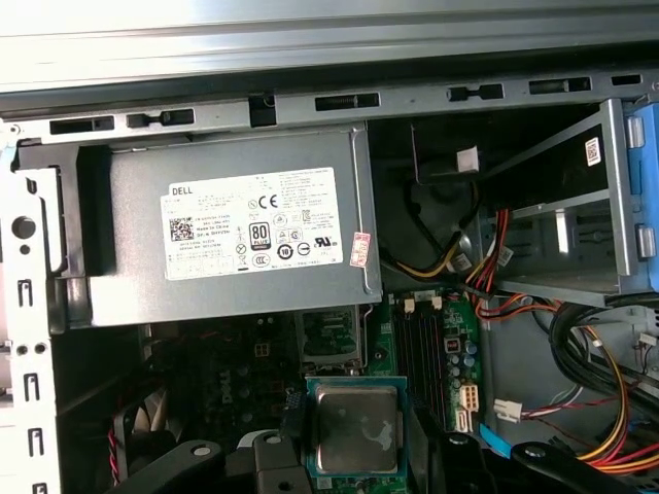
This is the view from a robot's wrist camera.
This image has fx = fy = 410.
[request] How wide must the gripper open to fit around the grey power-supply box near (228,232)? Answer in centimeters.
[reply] 7.8 cm
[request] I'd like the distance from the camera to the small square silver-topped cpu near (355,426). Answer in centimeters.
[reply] 14.9 cm
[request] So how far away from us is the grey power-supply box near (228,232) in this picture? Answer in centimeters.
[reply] 17.9 cm
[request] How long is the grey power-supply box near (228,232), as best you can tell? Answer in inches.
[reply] 4.5 in
